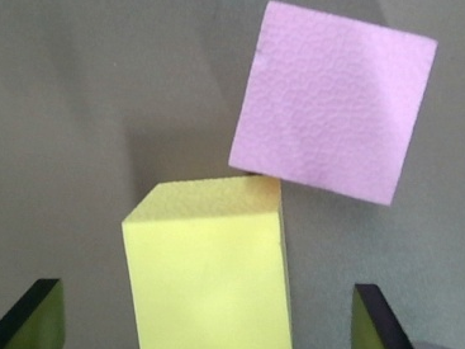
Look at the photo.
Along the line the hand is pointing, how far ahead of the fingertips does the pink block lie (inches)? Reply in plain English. The pink block is 0.5 inches ahead.
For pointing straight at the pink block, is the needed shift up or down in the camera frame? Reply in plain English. Up, in the image.
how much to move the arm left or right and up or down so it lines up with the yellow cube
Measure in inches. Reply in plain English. Move 0.1 inches left and 0.6 inches up.
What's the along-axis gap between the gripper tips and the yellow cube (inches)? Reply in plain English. 0.9 inches more.
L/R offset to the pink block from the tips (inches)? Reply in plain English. From here, 1.7 inches right.
